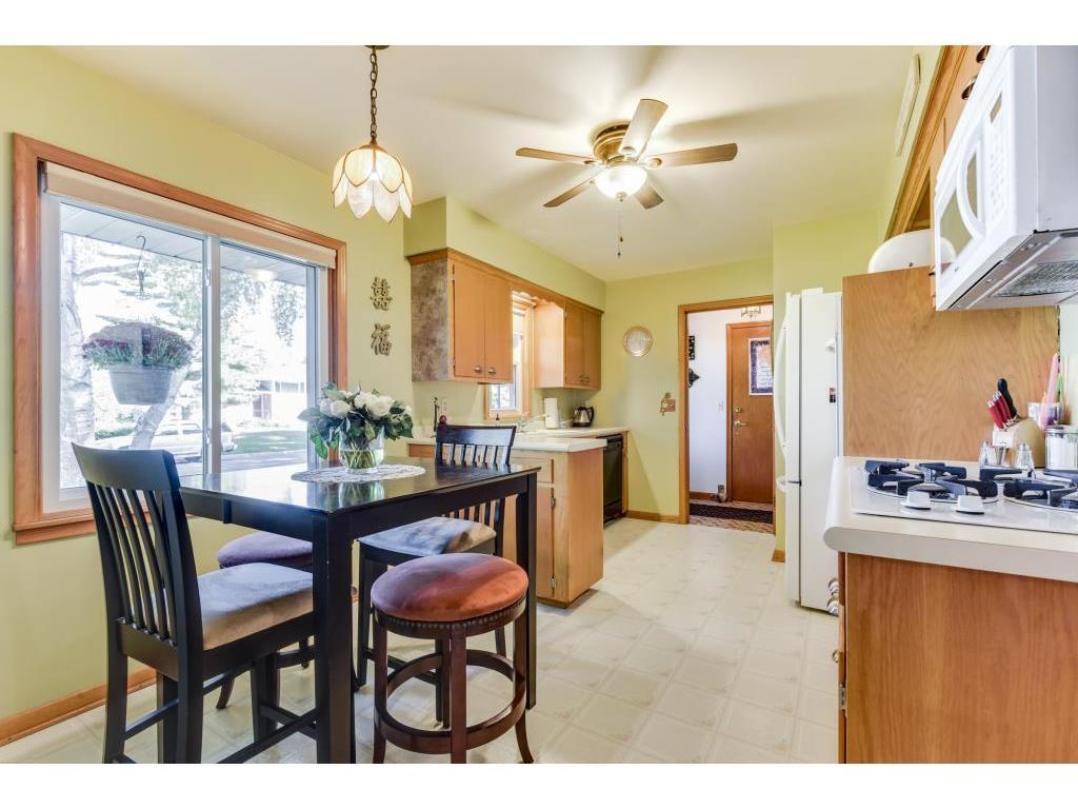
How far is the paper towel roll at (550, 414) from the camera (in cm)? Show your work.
Edges: (550, 397), (552, 428)
Real size ≈ 29.8 cm
Size in pixels = √((552 - 550)² + (428 - 397)²) = 31 px
Focal length ≈ 500 px
Depth = focal length · real size / size in pixels = 500 · 29.8 / 31 = 480.6 cm
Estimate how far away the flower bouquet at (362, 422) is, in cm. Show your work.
Edges: (318, 399), (382, 459)
Real size ≈ 28.7 cm
Size in pixels = √((382 - 318)² + (459 - 399)²) = 88 px
Depth = focal length · real size / size in pixels = 500 · 28.7 / 88 = 163.1 cm
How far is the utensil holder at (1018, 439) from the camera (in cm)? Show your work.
Edges: (991, 442), (1044, 442)
Real size ≈ 16.2 cm
Size in pixels = 1044 - 991 = 53 px
Depth = focal length · real size / size in pixels = 500 · 16.2 / 53 = 152.8 cm
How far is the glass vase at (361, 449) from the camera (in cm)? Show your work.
Edges: (338, 452), (384, 452)
Real size ≈ 15.8 cm
Size in pixels = 384 - 338 = 46 px
Depth = focal length · real size / size in pixels = 500 · 15.8 / 46 = 171.7 cm
